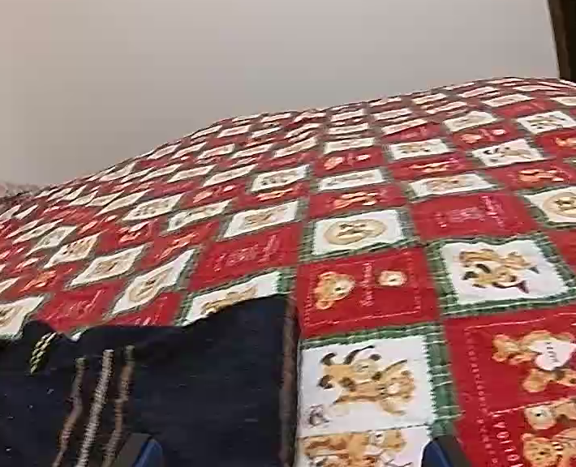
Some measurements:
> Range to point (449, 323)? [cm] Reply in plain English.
Somewhere near 27.5 cm.
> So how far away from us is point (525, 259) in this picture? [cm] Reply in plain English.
It's roughly 31.7 cm from the lens.
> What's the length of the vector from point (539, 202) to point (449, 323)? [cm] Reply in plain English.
They're about 19.0 cm apart.
